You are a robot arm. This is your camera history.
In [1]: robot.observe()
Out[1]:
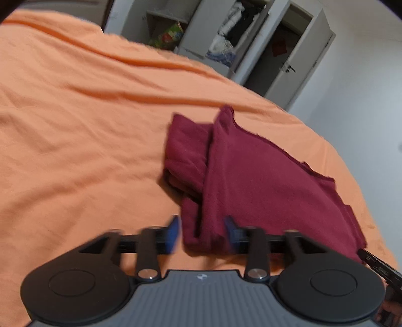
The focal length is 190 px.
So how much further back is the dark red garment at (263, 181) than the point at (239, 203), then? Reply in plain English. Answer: Relative to the camera, the dark red garment at (263, 181) is deeper than the point at (239, 203) by 4.6cm.
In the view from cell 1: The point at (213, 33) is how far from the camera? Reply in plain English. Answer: Measured from the camera, the point at (213, 33) is 212.2cm away.
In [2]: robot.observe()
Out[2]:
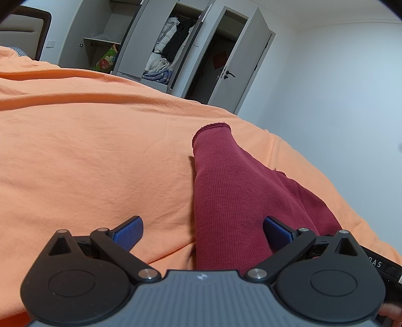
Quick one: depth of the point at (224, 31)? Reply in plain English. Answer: The depth of the point at (224, 31) is 262.6cm.
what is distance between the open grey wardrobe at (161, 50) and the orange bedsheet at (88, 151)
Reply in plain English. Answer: As the crow flies, the open grey wardrobe at (161, 50) to the orange bedsheet at (88, 151) is 269.0cm.
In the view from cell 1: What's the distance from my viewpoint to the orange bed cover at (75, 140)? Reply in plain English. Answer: The scene depth at the orange bed cover at (75, 140) is 17.7cm.
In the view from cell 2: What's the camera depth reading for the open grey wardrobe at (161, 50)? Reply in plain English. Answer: The depth of the open grey wardrobe at (161, 50) is 220.7cm.
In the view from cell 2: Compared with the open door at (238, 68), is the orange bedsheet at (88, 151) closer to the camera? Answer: yes
